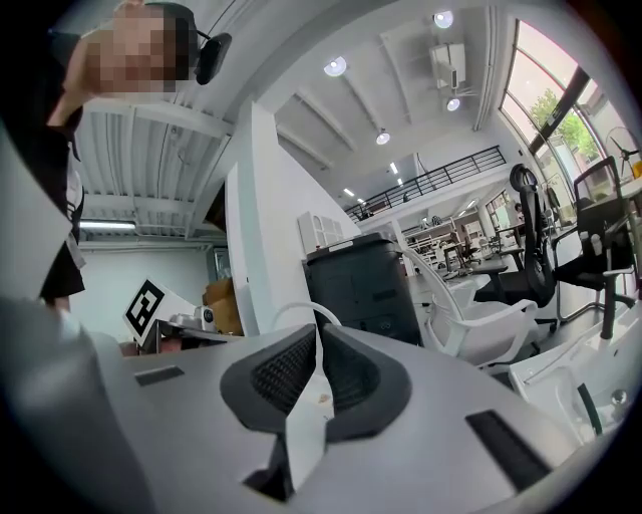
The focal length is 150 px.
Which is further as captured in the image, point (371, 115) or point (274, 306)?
point (371, 115)

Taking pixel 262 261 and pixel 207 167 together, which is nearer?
pixel 262 261

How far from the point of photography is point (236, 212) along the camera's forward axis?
1.58 meters

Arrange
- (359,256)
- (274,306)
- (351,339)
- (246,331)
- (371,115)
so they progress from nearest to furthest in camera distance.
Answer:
(351,339), (274,306), (359,256), (246,331), (371,115)

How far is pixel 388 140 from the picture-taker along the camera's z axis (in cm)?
388.4

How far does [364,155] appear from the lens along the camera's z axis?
472.5cm

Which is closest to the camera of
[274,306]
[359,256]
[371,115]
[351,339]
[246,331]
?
[351,339]

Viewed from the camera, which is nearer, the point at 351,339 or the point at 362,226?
the point at 351,339

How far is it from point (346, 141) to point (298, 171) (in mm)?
2842

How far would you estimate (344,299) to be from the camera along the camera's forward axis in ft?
2.57

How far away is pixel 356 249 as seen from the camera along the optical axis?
0.77m

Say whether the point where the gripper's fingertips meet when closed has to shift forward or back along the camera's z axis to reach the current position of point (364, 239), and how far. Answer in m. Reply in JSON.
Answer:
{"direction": "forward", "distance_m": 0.609}

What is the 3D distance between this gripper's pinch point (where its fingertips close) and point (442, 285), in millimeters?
553

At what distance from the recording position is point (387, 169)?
4933mm

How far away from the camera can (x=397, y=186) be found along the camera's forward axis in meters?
4.72

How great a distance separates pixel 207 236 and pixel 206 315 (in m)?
3.94

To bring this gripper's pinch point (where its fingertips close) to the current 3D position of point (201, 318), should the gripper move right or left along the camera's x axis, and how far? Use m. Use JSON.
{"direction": "left", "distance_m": 0.129}

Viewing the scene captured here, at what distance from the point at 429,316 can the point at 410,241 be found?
15.400ft

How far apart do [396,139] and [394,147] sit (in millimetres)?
283

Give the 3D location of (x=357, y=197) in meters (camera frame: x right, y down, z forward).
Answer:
(1.443, -2.262, 5.871)

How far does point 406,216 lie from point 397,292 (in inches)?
183.83

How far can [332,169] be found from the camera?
533.8 cm

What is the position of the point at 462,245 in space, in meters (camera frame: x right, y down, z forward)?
(3.589, -0.188, 3.039)

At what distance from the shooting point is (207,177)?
1.49 meters

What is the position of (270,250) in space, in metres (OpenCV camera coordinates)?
(-0.246, -0.011, 0.697)

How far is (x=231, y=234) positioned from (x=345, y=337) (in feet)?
5.70

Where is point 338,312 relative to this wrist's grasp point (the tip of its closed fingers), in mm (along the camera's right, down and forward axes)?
(97, 276, 690)
